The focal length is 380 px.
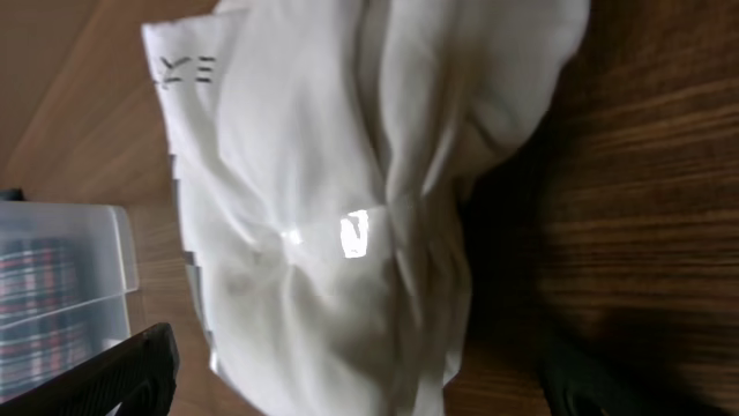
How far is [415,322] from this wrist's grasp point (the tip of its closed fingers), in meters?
0.015

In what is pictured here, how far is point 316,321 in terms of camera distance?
0.111m

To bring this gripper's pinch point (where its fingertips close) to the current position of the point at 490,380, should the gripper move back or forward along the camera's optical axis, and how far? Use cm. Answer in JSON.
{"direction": "forward", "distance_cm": 2.5}

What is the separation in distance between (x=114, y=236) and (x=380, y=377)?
0.285 meters

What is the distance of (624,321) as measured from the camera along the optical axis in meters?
0.096

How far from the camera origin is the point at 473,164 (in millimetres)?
101

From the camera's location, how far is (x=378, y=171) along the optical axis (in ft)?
0.310

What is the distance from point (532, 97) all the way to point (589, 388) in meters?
0.067

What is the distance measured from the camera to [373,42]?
9.1 cm

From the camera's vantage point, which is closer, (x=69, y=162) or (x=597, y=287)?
(x=597, y=287)

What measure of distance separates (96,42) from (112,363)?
37.4cm

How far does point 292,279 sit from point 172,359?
41mm

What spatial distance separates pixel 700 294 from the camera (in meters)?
0.087

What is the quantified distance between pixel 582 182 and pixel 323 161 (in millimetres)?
70

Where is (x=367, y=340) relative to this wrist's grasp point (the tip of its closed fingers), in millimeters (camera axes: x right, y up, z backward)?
(1, -1, -6)

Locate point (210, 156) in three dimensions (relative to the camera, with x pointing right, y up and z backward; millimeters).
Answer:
(-62, 20, -149)

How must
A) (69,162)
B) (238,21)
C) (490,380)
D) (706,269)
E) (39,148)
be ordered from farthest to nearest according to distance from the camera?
(39,148) > (69,162) > (238,21) > (490,380) > (706,269)

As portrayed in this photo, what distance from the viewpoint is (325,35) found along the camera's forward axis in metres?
0.094

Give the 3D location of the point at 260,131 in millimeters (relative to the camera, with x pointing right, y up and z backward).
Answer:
(-35, 25, -123)

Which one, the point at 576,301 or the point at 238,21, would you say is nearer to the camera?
the point at 576,301

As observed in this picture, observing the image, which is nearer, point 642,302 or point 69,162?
point 642,302

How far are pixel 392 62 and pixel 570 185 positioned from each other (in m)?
0.059

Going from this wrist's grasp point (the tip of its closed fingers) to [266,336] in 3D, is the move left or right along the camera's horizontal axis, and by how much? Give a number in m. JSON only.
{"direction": "left", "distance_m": 0.033}

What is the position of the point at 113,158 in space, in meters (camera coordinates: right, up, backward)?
(-0.218, 0.041, -0.320)

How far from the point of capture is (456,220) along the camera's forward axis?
110mm

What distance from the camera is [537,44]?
0.295 feet

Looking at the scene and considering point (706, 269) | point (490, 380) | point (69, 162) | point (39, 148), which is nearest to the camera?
point (706, 269)
